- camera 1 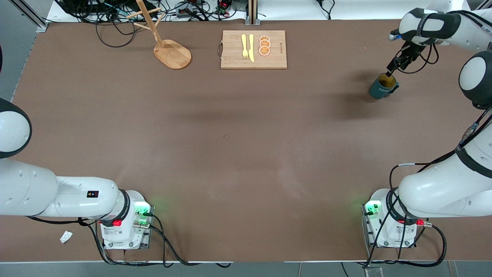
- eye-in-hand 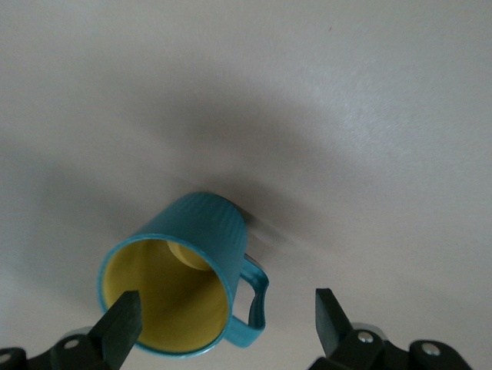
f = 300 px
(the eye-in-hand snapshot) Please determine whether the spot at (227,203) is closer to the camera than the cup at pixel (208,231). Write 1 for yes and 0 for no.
0
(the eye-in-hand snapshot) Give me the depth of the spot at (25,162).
268 mm
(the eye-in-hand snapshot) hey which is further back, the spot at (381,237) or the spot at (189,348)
the spot at (381,237)
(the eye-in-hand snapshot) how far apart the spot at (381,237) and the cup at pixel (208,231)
143 mm
